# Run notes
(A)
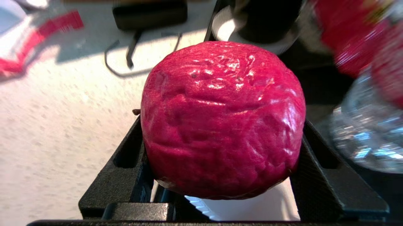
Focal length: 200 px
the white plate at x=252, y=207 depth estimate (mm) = 144
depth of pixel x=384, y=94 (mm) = 137
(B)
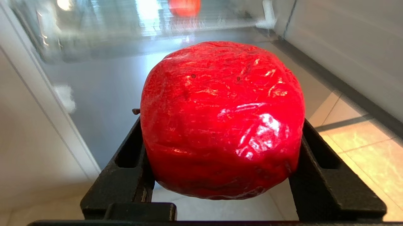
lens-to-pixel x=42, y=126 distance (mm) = 702
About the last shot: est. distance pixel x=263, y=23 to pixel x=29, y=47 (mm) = 595
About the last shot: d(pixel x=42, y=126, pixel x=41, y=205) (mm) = 539
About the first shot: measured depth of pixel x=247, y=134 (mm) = 67
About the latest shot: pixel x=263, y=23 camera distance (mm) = 437
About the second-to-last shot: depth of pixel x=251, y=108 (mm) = 68
